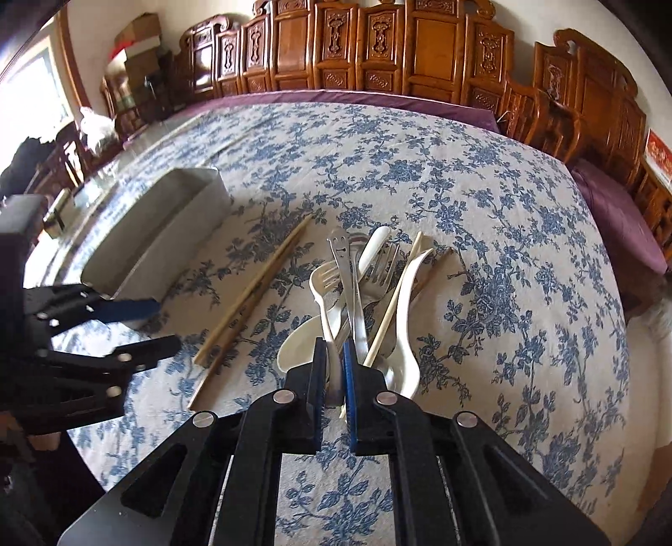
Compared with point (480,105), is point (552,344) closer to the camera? yep
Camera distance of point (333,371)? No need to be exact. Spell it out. twelve centimetres
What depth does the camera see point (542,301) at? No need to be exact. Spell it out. twenty centimetres
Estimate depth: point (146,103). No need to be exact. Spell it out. one hundred eight centimetres
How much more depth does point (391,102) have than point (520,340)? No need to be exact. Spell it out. sixty-three centimetres
